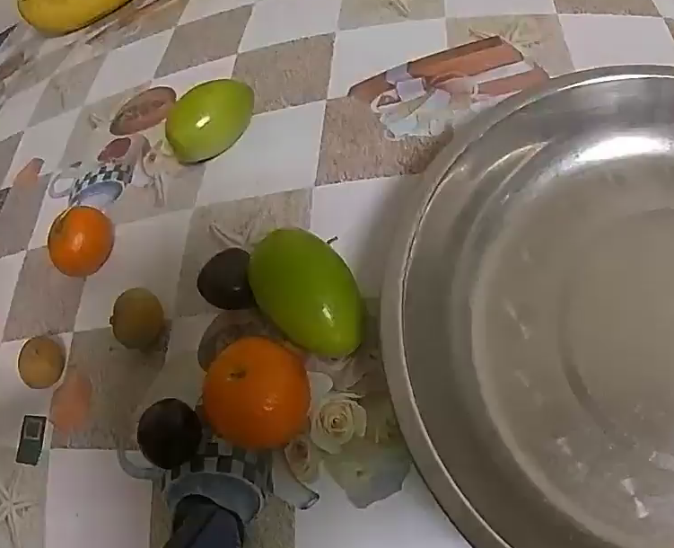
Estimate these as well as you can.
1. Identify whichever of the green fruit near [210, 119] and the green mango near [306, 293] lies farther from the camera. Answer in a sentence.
It would be the green fruit.
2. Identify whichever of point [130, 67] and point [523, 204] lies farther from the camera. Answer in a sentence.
It would be point [130, 67].
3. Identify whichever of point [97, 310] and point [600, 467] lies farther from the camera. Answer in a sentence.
It would be point [97, 310].
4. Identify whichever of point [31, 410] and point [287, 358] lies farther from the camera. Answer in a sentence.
It would be point [31, 410].
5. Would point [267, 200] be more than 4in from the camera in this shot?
Yes.
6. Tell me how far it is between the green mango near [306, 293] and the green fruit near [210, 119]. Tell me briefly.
About 5.0in, straight-line.
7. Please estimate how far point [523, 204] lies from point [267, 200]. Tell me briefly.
~4.8in
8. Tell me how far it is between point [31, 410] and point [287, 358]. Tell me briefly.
Looks like 6.4in.
